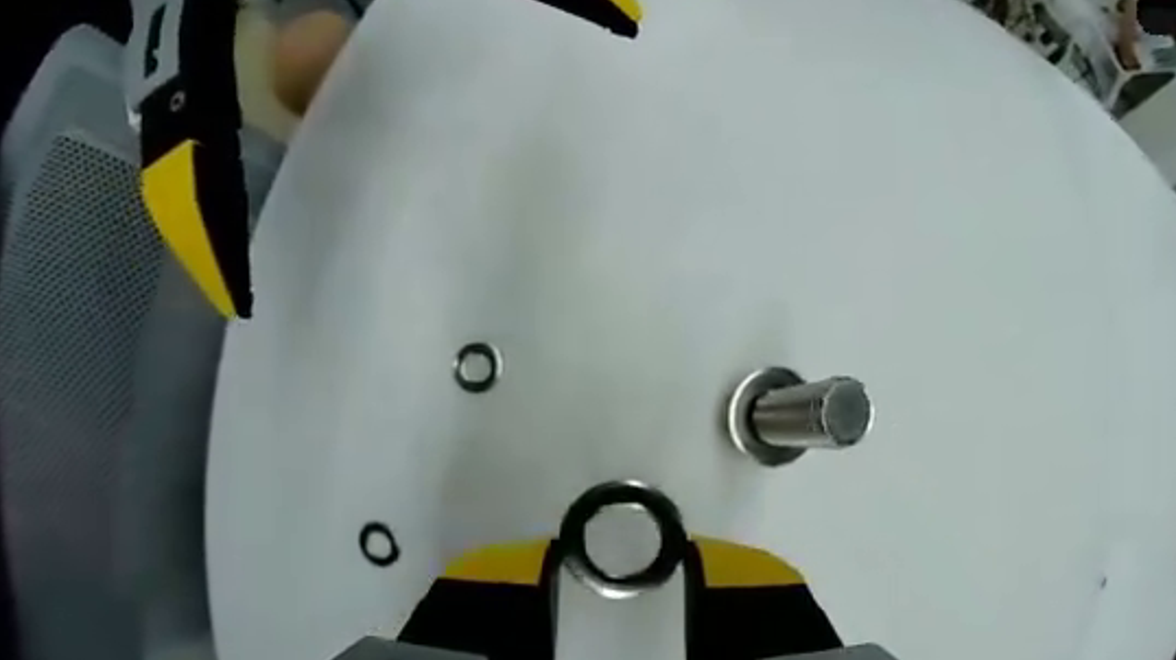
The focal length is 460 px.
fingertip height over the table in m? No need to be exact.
0.04m.
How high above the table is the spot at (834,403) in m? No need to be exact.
0.07m.
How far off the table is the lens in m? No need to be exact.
0.17m.
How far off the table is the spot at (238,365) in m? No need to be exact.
0.00m.
